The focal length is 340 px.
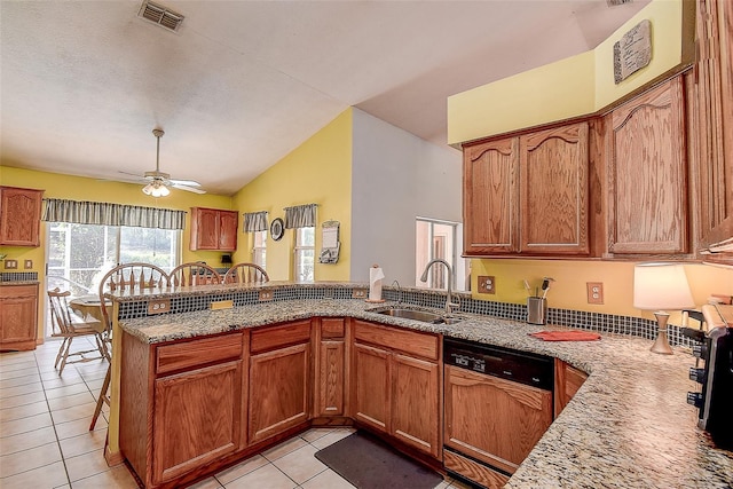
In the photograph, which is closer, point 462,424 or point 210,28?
point 462,424

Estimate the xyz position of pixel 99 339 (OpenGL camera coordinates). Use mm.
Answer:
(-3051, -1085, -3859)

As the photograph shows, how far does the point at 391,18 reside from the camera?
2877 mm

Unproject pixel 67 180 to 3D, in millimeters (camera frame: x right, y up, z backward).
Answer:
(-4479, 959, -5059)

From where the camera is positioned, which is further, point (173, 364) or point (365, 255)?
point (365, 255)

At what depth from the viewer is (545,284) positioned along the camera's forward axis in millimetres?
2197

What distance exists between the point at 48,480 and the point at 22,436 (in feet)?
2.43

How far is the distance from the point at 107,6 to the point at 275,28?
1234 mm

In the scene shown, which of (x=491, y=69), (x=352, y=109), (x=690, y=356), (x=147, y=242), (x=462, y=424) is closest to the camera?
(x=690, y=356)

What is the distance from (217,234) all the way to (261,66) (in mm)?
3748

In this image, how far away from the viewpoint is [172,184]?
13.7ft

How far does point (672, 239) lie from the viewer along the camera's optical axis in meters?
1.48

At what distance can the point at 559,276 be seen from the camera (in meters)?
2.21

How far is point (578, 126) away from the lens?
6.27 feet

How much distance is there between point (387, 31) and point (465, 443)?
10.7 ft

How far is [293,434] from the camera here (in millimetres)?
2455

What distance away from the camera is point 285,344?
7.68ft

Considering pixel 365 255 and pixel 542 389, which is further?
pixel 365 255

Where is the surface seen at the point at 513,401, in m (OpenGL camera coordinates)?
(0.76, -0.82, -1.76)

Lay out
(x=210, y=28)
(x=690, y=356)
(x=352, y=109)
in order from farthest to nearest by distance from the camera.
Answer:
(x=352, y=109) → (x=210, y=28) → (x=690, y=356)

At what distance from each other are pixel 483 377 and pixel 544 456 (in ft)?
3.68

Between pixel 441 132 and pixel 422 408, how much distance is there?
412cm

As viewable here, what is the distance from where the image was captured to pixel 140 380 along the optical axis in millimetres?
1857
